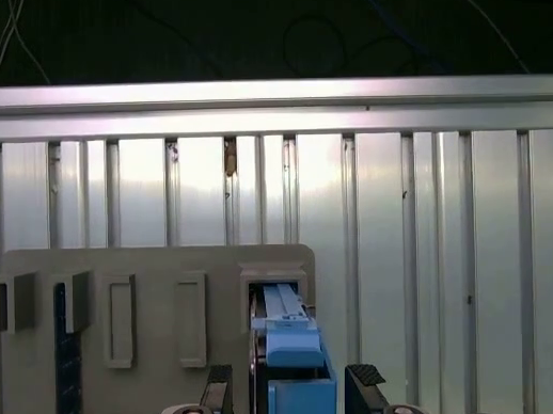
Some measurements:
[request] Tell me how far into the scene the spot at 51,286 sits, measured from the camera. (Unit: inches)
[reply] 9.7 inches
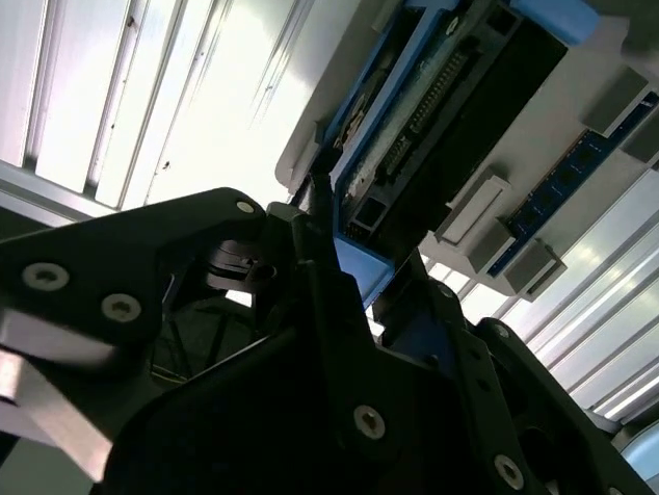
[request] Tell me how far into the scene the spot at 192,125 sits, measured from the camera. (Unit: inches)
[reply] 10.1 inches
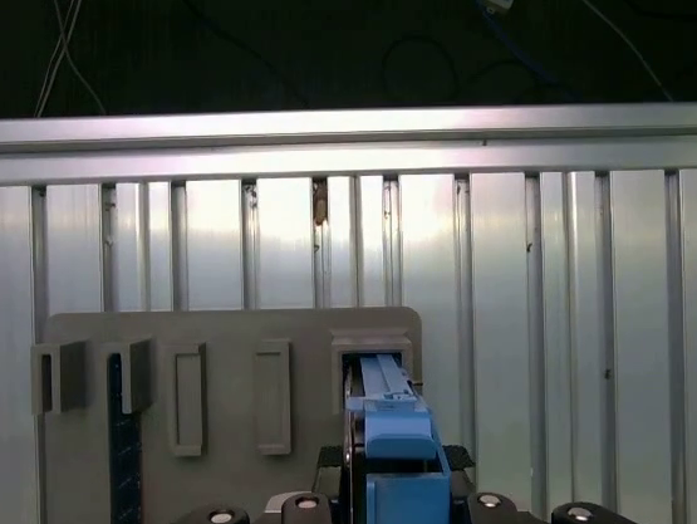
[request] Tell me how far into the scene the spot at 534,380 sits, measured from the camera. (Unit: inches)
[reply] 10.9 inches
